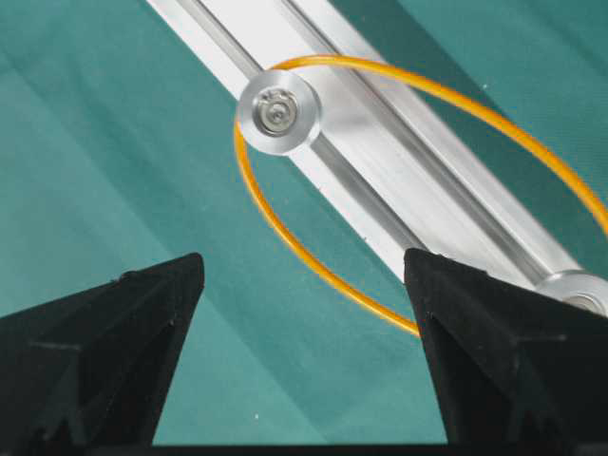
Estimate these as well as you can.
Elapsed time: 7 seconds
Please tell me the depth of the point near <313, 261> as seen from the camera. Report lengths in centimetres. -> About 24.7 cm
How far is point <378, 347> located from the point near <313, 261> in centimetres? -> About 8.7 cm
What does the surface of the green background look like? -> Mostly plain, with tiny pale specks
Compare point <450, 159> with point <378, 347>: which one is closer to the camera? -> Point <450, 159>
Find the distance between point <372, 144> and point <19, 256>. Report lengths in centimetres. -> About 21.3 cm
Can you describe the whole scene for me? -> A metal rail with lengthwise grooves runs diagonally over a green surface, with round silver pieces mounted on it. An orange loop curves around one of the round pieces and stretches towards the lower right. Two dark gripper fingers reach in from the bottom corners.
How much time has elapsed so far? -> 7 seconds have elapsed.
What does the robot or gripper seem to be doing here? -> It seems to be handling an orange band looped around a round metal piece on a rail.
